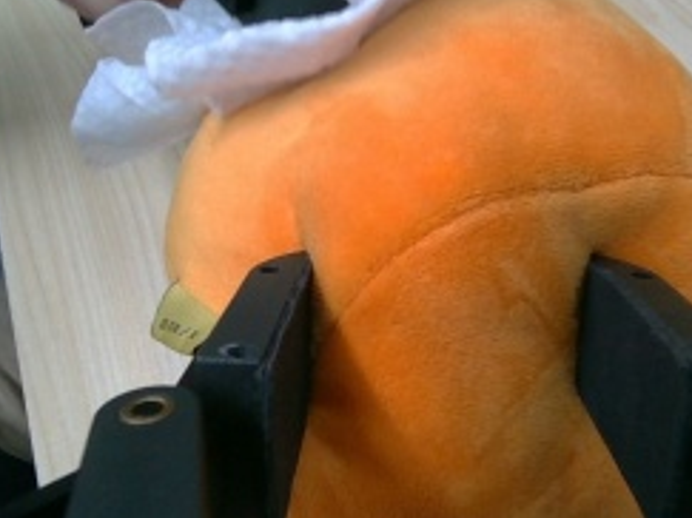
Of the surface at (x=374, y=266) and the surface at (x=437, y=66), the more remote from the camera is the surface at (x=437, y=66).
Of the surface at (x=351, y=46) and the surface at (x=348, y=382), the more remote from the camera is the surface at (x=351, y=46).
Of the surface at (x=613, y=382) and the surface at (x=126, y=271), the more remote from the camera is the surface at (x=126, y=271).
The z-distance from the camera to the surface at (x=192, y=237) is 12.1 cm.
